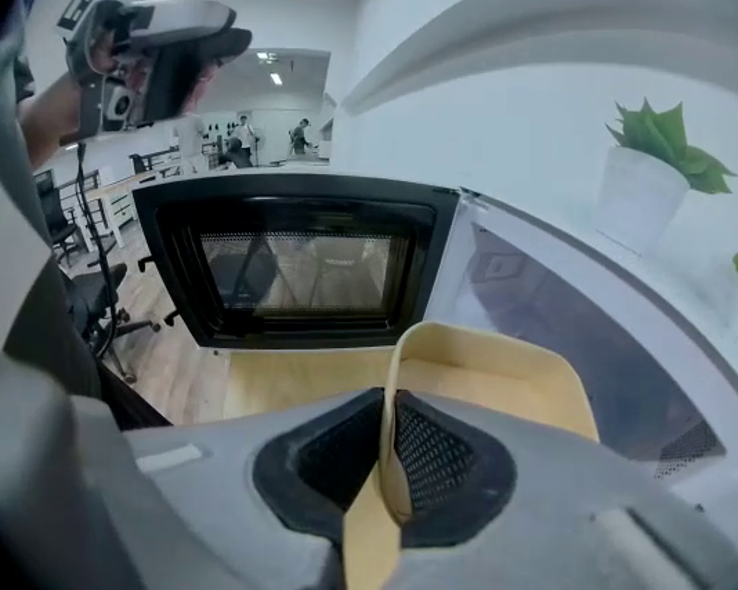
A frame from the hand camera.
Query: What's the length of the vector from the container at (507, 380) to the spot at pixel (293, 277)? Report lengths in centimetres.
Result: Roughly 25.7 centimetres.
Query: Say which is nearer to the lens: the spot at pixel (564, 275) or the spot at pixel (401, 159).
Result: Should be the spot at pixel (564, 275).
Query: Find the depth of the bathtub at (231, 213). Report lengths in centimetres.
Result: I can't see the bathtub here.
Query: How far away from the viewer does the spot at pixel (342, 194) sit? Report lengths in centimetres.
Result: About 18.1 centimetres from the camera.
